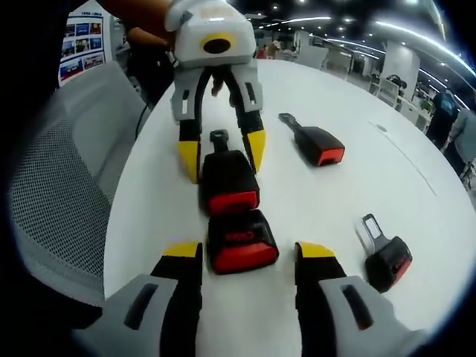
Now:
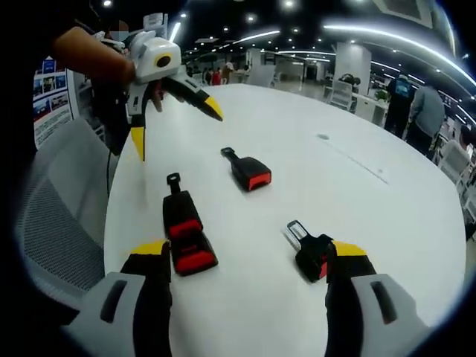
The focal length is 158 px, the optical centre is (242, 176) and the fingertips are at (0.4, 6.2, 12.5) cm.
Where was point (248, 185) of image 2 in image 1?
[318, 159]
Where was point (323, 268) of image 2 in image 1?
[396, 278]
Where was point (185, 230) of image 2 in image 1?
[234, 206]
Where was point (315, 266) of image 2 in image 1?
[389, 275]
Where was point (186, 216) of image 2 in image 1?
[237, 185]
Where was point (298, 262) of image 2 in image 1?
[368, 267]
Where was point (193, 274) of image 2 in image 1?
[239, 272]
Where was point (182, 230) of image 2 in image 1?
[229, 205]
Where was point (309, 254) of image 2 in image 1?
[385, 260]
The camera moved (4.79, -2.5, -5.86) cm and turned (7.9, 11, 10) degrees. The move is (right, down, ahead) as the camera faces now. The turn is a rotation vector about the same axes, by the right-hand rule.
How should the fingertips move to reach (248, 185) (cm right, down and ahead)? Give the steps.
In image 1: (318, 159)
Lens distortion: too large to triangulate
Depth ≈ 26.1 cm
Right of the camera ≈ 1.1 cm
Down from the camera ≈ 1.6 cm
From the fingertips = (right, down, depth) - fingertips = (1.1, 1.6, 26.1) - (0.4, 6.2, 12.5) = (0.7, -4.6, 13.6) cm
Would the fingertips close on that exact spot? no
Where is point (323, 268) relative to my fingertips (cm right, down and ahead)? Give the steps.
In image 1: (396, 278)
Lens distortion: too large to triangulate
Depth ≈ 13.6 cm
Right of the camera ≈ 9.1 cm
Down from the camera ≈ 10.4 cm
From the fingertips = (right, down, depth) - fingertips = (9.1, 10.4, 13.6) - (0.4, 6.2, 12.5) = (8.7, 4.2, 1.1) cm
Would the fingertips close on that exact spot? no
